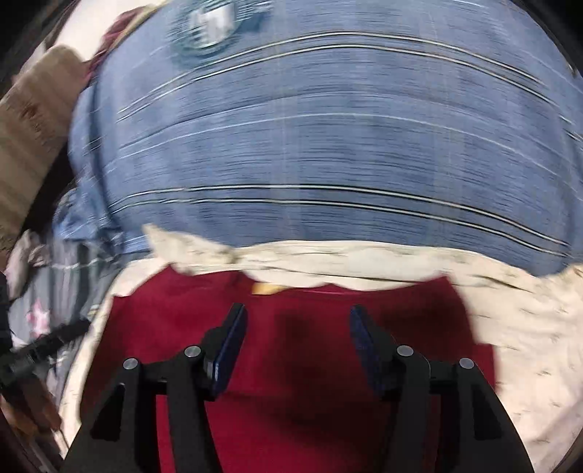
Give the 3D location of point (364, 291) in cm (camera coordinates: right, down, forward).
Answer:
(6.6, 4.2, 20.1)

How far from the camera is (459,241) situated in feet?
0.585

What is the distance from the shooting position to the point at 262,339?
17.2cm

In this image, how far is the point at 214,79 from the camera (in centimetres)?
18.6

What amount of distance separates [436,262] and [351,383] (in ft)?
0.470

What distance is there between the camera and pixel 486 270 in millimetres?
171

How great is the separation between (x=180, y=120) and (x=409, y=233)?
0.290 meters

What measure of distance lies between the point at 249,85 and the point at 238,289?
211 millimetres

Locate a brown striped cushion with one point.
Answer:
[33,138]

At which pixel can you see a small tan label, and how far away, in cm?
(268, 289), 21.6 cm

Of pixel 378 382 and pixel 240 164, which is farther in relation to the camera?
pixel 240 164

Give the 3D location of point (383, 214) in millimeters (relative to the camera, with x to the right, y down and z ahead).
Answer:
(84, -30, 197)

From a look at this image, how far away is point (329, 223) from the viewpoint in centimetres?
21.9

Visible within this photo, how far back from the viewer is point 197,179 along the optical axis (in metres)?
0.246

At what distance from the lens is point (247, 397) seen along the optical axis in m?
0.131

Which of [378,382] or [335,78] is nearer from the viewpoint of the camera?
[378,382]

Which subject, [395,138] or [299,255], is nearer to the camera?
[395,138]

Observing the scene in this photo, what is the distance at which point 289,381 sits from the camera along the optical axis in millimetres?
139

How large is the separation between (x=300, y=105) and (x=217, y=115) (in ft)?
0.311
